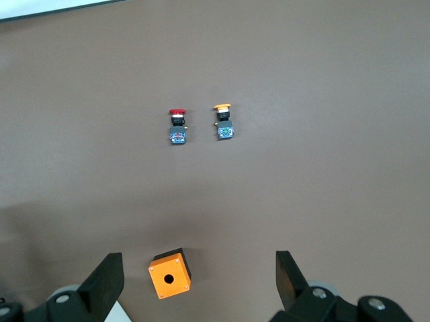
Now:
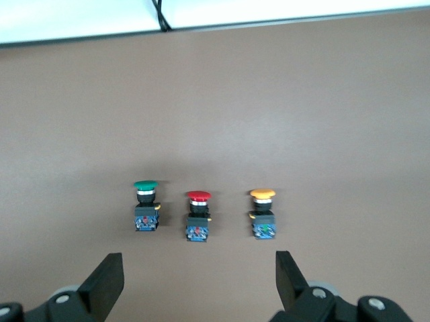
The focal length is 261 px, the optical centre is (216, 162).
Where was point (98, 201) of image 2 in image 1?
[107, 124]
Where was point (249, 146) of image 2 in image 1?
[210, 75]
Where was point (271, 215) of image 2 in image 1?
[229, 120]
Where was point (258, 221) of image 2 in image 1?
[220, 125]
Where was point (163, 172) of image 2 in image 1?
[151, 99]
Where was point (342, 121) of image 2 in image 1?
[277, 50]
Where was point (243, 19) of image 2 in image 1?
out of view
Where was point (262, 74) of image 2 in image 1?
[215, 21]
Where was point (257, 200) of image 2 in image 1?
[219, 111]
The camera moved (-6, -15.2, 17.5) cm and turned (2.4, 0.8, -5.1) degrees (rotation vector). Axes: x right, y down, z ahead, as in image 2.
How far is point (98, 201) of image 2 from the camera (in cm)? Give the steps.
Match in image 1: (107, 124)
Lens distortion: small
Corrected for the turn = (107, 124) rotated by (-2.4, -0.8, 5.1) degrees = (107, 125)
Disparity in y = 125 - 201 = -76 px
Pixels from centre = 125 - 162 = -37 px
Depth = (focal length * move down - pixels from centre * move ahead) / disparity = (261 * (-15.2) - (-37) * 17.5) / (-76) = (-3967.2 - (-647.5)) / (-76) = -3319.7 / (-76) = 43.7 cm
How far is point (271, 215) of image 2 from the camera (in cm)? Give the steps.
Match in image 1: (229, 120)
Lens distortion: small
Corrected for the turn = (229, 120) rotated by (-2.4, -0.8, 5.1) degrees = (228, 132)
Disparity in y = 132 - 215 = -83 px
Pixels from centre = 132 - 162 = -30 px
Depth = (focal length * move down - pixels from centre * move ahead) / disparity = (261 * (-15.2) - (-30) * 17.5) / (-83) = (-3967.2 - (-525)) / (-83) = -3442.2 / (-83) = 41.5 cm
